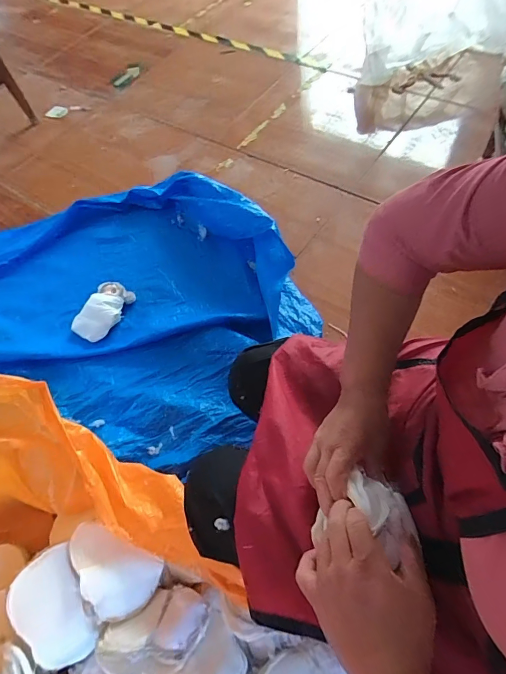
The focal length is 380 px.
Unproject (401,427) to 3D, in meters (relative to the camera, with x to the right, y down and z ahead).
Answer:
(0.173, 0.106, 0.439)

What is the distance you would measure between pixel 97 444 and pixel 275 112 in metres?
1.38

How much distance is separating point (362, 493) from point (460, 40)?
1.81 meters

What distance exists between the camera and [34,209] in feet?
4.42

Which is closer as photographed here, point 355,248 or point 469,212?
point 469,212

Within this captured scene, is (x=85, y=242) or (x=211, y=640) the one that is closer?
(x=211, y=640)

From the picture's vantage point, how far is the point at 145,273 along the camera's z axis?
1.15 m

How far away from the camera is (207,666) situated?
577 millimetres

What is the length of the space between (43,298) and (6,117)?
1051 mm

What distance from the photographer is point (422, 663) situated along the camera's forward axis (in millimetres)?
282

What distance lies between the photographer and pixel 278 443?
490 mm

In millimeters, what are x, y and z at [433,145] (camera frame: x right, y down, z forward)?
(609, -647, 1272)

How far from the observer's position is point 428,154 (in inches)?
49.92

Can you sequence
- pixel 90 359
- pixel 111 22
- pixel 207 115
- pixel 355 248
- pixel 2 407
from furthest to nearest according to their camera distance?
pixel 111 22 > pixel 207 115 > pixel 355 248 > pixel 90 359 > pixel 2 407

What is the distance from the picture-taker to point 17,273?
3.828 feet

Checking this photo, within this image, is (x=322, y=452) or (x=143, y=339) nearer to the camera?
(x=322, y=452)

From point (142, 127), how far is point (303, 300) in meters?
1.07

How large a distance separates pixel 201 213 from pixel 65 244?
45.2 centimetres

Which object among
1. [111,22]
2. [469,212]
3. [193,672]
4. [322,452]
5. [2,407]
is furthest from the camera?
[111,22]

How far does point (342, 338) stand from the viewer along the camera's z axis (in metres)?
0.97

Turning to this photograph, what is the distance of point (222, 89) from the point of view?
1.61 m

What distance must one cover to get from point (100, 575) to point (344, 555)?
1.641 ft

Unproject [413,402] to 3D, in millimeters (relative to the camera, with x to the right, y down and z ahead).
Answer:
(192, 78, 451)
